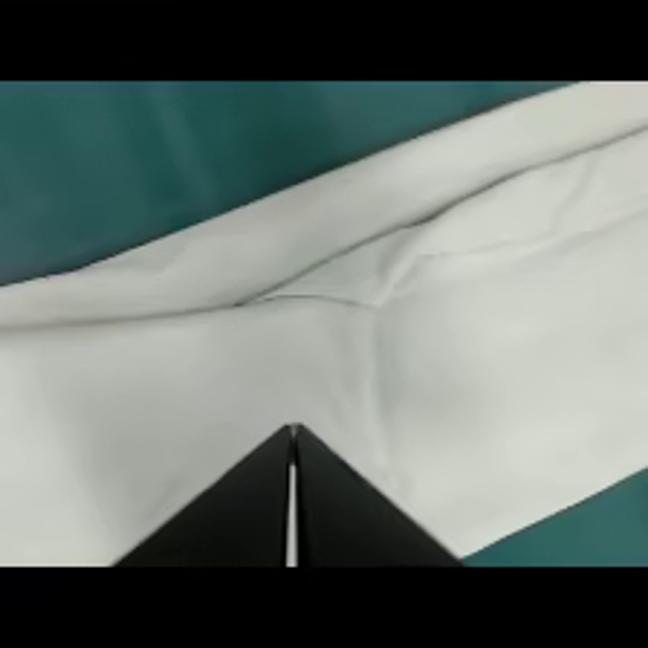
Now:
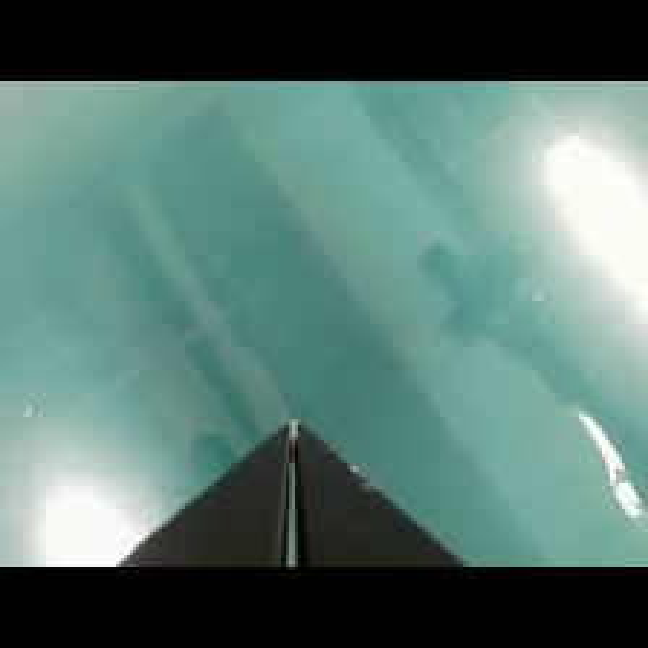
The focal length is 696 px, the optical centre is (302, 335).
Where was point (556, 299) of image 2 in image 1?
out of view
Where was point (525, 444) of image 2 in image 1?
out of view
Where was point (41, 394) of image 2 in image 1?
out of view
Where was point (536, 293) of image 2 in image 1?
out of view
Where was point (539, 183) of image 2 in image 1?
out of view
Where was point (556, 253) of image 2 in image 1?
out of view
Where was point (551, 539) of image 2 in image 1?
out of view
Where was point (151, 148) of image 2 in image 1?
out of view
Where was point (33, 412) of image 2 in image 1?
out of view
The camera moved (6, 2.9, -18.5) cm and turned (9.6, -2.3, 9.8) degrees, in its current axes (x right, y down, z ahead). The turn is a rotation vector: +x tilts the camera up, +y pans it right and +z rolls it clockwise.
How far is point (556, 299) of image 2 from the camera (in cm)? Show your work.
Match in image 1: out of view, so can't triangulate
Depth ≈ 50.8 cm
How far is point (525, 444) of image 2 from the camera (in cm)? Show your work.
Match in image 1: out of view, so can't triangulate
Depth ≈ 48.1 cm
